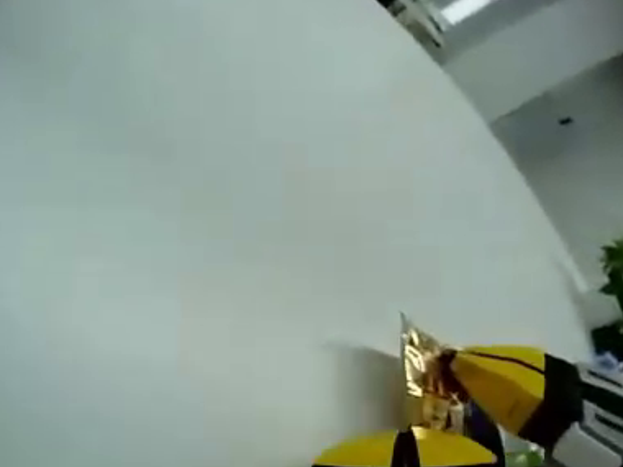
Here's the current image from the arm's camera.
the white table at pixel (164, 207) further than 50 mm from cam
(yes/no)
yes
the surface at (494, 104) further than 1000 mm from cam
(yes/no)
yes
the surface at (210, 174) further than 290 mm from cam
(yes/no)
no
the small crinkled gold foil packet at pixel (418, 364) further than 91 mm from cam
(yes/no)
yes
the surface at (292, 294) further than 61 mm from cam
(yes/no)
yes
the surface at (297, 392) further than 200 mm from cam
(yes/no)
no
